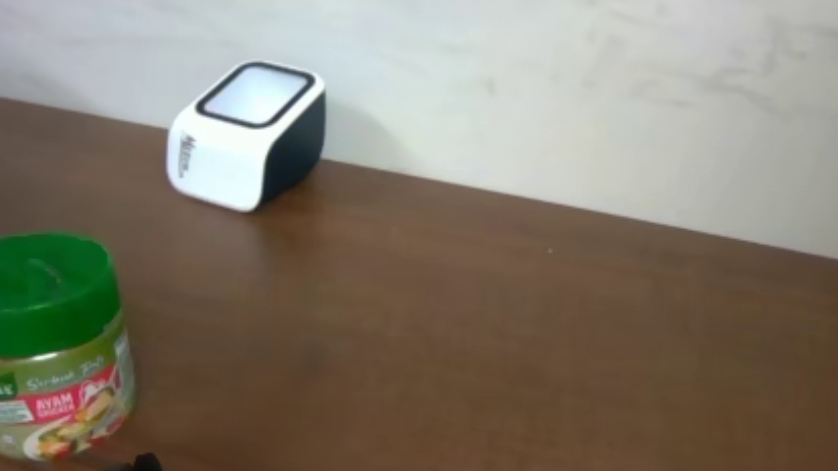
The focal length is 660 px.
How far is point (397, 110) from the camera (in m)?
0.616
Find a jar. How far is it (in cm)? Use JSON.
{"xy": [25, 288], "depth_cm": 26.7}
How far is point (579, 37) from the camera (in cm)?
56.1
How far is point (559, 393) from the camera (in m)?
0.389
